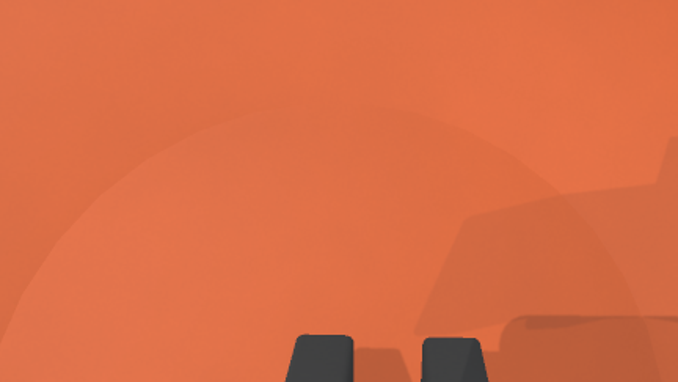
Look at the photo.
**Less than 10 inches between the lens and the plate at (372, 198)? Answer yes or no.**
yes

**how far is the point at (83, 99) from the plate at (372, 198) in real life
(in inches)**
about 2.5 inches

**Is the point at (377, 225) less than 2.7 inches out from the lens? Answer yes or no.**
no

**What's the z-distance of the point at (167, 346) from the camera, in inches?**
about 5.1 inches

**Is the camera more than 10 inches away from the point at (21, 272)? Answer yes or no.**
no

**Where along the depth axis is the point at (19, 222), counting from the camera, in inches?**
about 5.2 inches

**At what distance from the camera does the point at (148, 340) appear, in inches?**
about 5.1 inches

